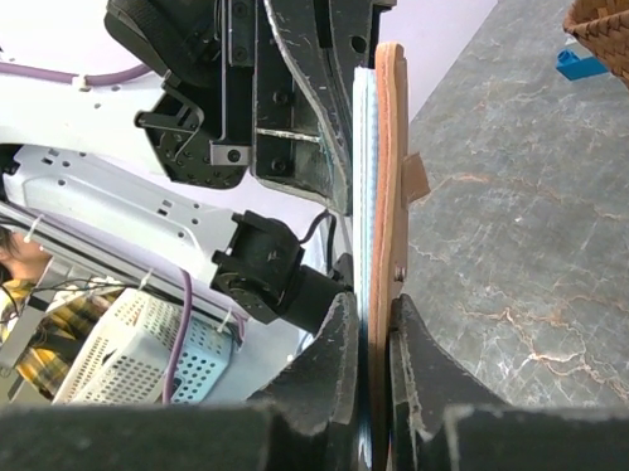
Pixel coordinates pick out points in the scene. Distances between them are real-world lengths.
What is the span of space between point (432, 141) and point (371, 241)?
1.814 ft

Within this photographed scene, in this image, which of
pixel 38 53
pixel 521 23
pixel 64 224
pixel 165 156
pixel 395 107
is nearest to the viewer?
pixel 395 107

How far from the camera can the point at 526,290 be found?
351 mm

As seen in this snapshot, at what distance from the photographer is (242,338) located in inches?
36.17

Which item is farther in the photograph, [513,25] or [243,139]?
[513,25]

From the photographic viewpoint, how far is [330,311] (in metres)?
0.13

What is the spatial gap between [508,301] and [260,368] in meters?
0.47

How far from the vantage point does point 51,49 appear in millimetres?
746

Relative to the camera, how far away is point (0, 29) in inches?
28.82

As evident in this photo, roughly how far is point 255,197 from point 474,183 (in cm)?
44.3

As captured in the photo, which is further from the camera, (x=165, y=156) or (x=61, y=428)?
(x=165, y=156)

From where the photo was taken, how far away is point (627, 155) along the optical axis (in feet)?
1.07

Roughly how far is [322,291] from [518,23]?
0.37 meters

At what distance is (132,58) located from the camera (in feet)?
2.48

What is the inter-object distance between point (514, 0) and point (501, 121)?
0.741 ft

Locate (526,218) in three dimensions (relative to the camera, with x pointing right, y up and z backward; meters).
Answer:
(0.159, 0.013, -0.392)

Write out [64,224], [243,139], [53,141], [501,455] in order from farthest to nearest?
1. [64,224]
2. [53,141]
3. [243,139]
4. [501,455]

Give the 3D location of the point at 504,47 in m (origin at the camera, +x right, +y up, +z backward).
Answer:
(0.213, 0.210, -0.587)

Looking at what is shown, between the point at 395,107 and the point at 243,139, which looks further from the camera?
the point at 243,139

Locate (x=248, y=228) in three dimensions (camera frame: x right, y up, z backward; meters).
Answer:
(-0.062, 0.007, -0.545)

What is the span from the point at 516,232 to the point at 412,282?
0.426ft

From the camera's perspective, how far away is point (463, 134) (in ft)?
1.87

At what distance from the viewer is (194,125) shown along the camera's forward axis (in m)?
0.36
